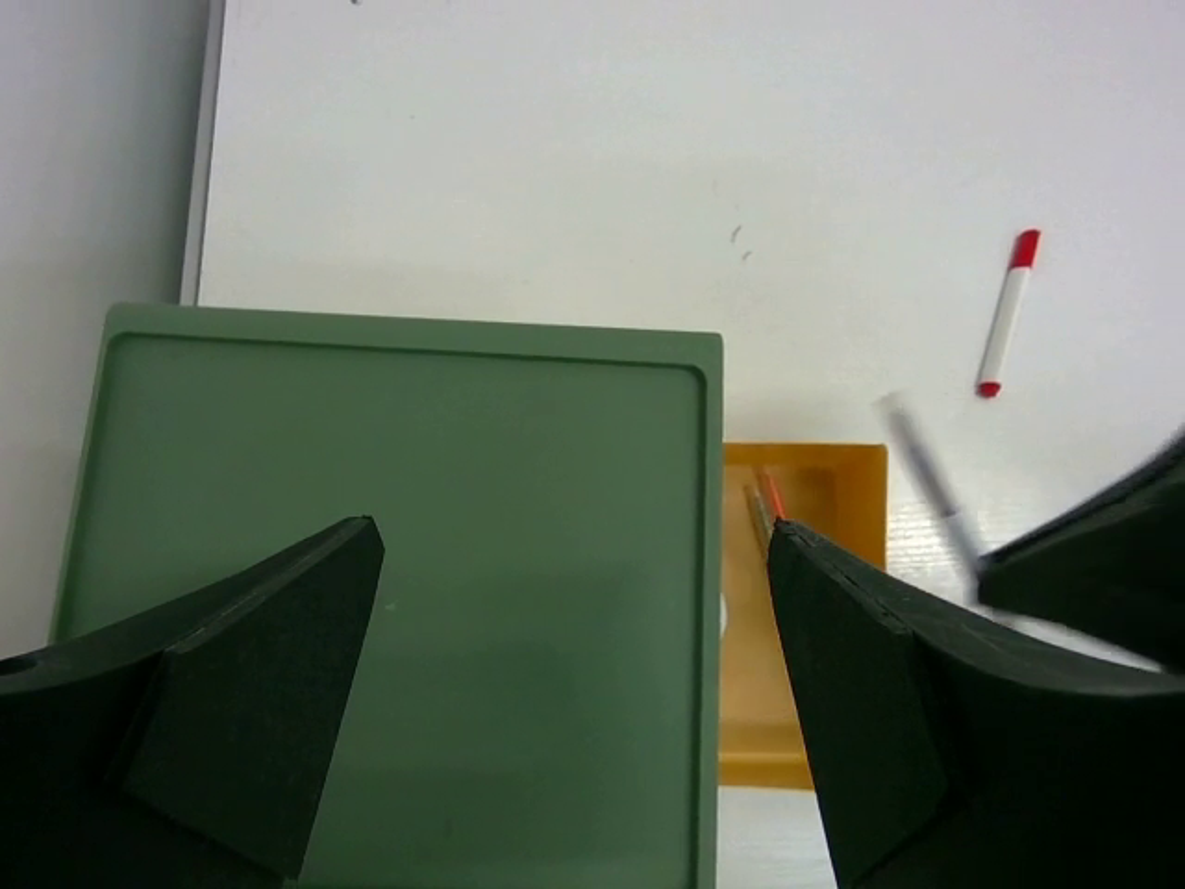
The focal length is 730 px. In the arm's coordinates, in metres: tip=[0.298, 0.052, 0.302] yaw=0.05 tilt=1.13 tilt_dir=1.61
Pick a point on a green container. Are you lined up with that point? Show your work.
Green container: pixel (528, 741)
Spot straight below the gripper: (571, 569)
Gap right in the image ≈ -0.013 m
Gap up in the image ≈ -0.050 m
Image right, in the arm's axes = (cos(yaw), sin(yaw)) = (cos(0.05), sin(0.05)) = (0.999, 0.050)
Image up, in the arm's axes = (-sin(yaw), cos(yaw)) = (-0.050, 0.999)
Move = gap right × image right + gap up × image up = -0.013 × (0.999, 0.050) + (-0.050) × (-0.050, 0.999) = (-0.010, -0.051) m
Goal = tip + move = (0.298, 0.052) + (-0.010, -0.051) = (0.288, 0.001) m
Length of the move = √((-0.010)² + (-0.051)²) = 0.052 m
Lined up (within 0.02 m)? 0.052 ≥ 0.02, so no
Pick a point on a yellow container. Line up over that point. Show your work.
Yellow container: pixel (834, 486)
Spot straight below the gripper: (571, 569)
Gap right in the image ≈ 0.161 m
Gap up in the image ≈ 0.069 m
Image right, in the arm's axes = (cos(yaw), sin(yaw)) = (cos(0.05), sin(0.05)) = (0.999, 0.050)
Image up, in the arm's axes = (-sin(yaw), cos(yaw)) = (-0.050, 0.999)
Move = gap right × image right + gap up × image up = 0.161 × (0.999, 0.050) + 0.069 × (-0.050, 0.999) = (0.157, 0.077) m
Goal = tip + move = (0.298, 0.052) + (0.157, 0.077) = (0.455, 0.129) m
Length of the move = √(0.157² + 0.077²) = 0.175 m
Lined up before the move (within 0.02 m)? 0.175 ≥ 0.02, so no
